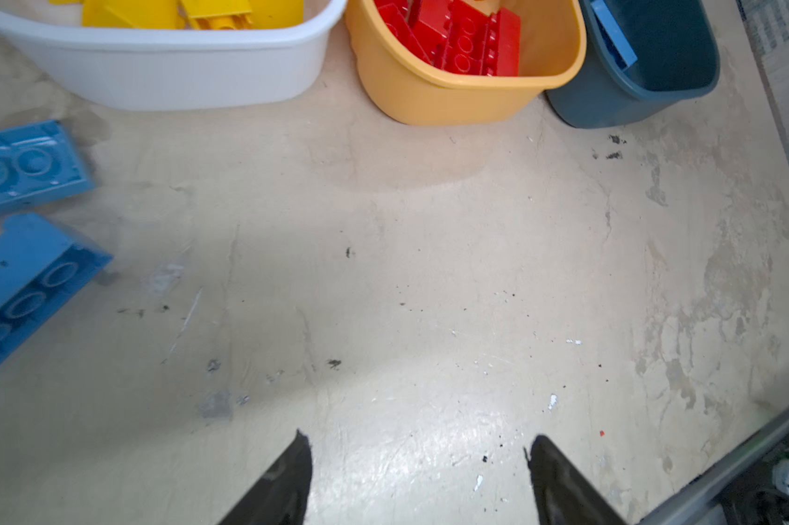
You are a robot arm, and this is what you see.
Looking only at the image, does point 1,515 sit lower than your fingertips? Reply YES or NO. YES
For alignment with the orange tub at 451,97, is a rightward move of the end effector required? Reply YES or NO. YES
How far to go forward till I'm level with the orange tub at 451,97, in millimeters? 148 mm
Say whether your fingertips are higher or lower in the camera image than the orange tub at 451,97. lower
